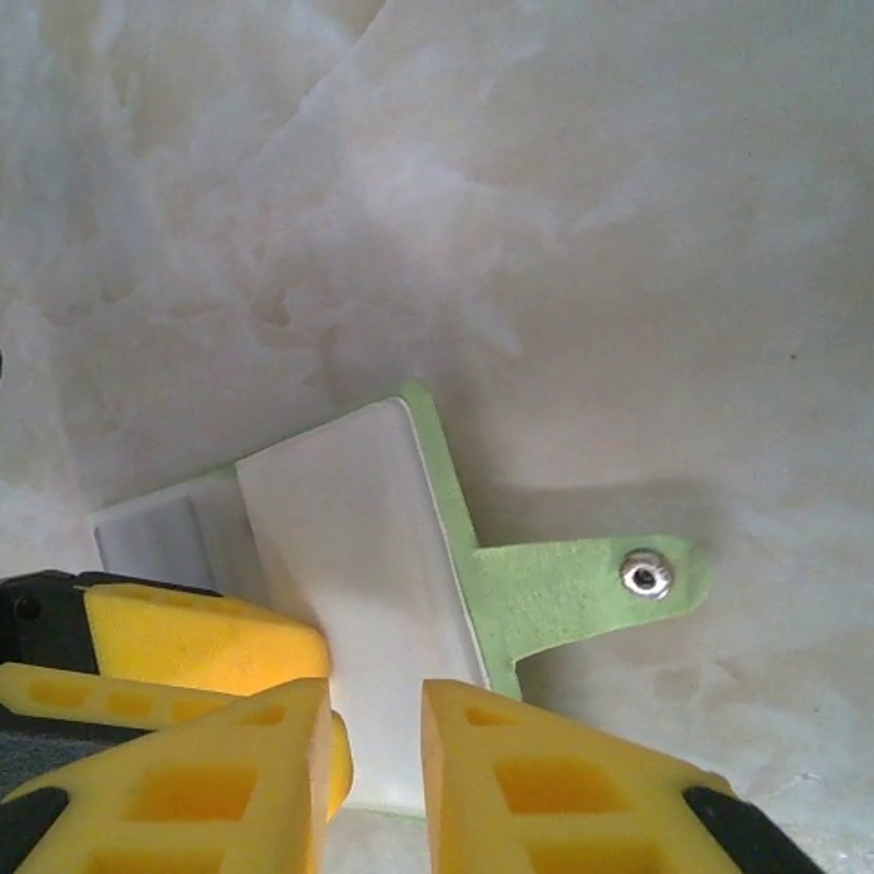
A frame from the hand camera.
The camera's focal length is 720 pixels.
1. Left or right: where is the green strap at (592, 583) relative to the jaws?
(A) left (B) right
B
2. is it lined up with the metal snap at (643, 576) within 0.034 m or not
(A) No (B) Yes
A
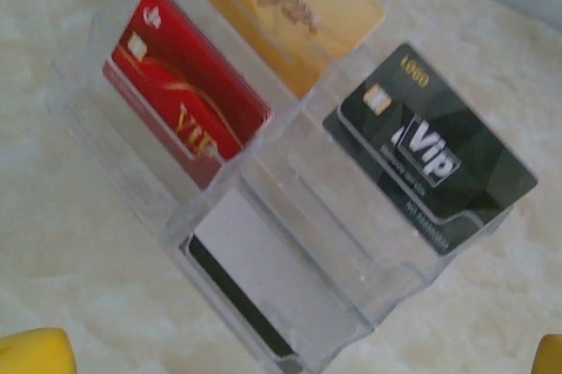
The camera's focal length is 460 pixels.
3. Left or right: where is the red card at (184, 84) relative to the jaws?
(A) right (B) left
B
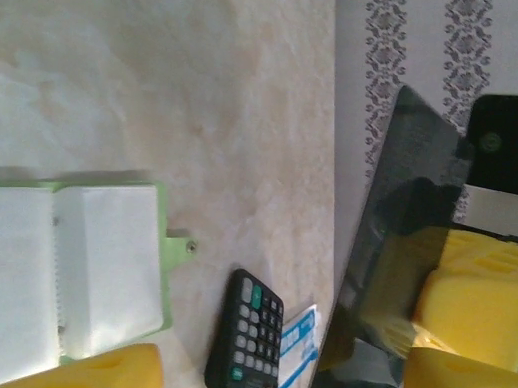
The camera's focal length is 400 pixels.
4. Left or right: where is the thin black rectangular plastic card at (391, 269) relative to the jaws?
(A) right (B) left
A
